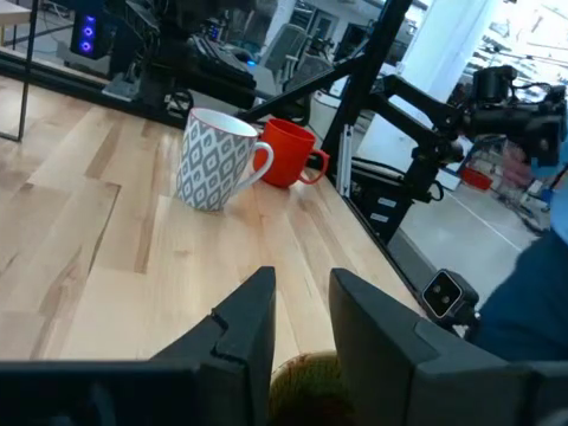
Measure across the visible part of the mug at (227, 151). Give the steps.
Real size: about 11.2 cm
Endpoints: (216, 210), (234, 117)
Apparent size = sqrt((234 - 216)^2 + (210 - 117)^2) = 95 px
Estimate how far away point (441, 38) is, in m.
3.140
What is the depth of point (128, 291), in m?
0.291
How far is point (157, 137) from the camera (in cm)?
55.3
